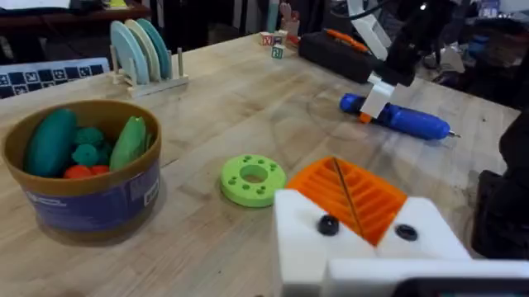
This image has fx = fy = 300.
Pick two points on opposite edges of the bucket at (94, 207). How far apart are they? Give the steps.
Physical size ≈ 15.4 cm
Edges: (79, 102), (86, 239)
Apparent size = √((86 - 79)² + (239 - 102)²) = 137 px
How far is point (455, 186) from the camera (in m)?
0.473
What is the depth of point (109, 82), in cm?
60.2
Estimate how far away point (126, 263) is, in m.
0.298
